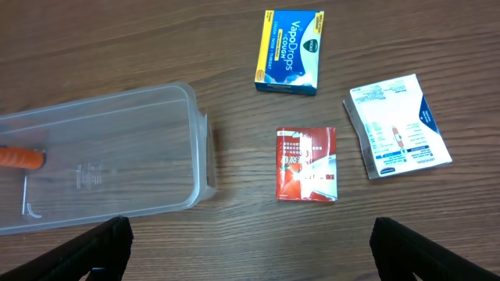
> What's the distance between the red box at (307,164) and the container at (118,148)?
27.2 centimeters
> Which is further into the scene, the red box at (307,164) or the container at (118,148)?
the container
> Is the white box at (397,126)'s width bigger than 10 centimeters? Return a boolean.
false
